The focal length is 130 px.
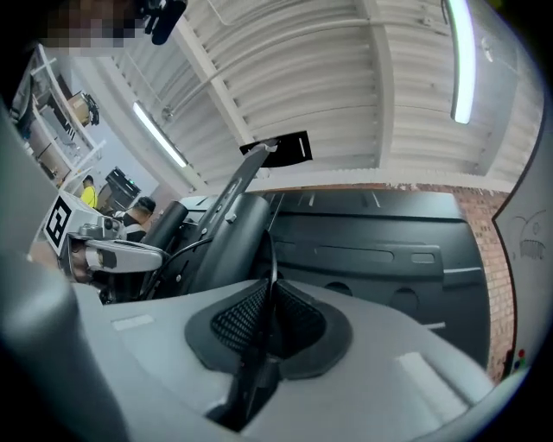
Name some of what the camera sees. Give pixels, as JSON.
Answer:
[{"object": "cable", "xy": [275, 268]}]

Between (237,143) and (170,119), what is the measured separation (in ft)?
2.921

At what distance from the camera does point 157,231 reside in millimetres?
206

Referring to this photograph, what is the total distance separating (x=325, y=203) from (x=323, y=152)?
138.7 cm

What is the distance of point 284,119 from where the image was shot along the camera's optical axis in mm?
1205

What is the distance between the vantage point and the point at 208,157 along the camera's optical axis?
6.108 ft

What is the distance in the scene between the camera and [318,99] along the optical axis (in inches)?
37.51

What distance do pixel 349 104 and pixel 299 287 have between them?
1.537 metres

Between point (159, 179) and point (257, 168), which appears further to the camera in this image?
point (159, 179)

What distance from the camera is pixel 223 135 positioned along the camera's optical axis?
147.3 centimetres

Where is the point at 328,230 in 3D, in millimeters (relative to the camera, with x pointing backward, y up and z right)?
(-242, -25, 104)

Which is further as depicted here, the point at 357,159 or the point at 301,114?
the point at 357,159

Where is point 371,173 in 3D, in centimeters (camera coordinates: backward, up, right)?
(-114.8, 45.6, 101.4)

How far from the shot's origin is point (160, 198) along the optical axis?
2.623 metres

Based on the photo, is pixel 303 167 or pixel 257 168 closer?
pixel 257 168

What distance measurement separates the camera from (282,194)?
388 millimetres

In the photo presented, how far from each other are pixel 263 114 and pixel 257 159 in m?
1.336

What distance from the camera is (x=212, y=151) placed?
68.68 inches
